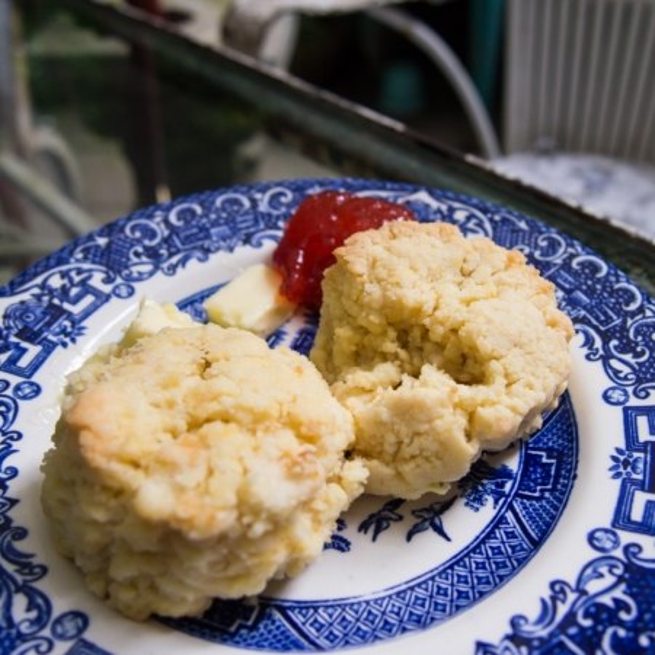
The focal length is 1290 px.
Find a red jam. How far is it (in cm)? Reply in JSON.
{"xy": [325, 237], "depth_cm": 34.3}
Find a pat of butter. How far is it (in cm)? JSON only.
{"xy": [251, 302], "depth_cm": 33.8}
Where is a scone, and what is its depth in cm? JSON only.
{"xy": [197, 470], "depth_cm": 26.2}
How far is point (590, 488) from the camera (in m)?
0.290
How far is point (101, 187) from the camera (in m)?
0.434
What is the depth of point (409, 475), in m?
0.285
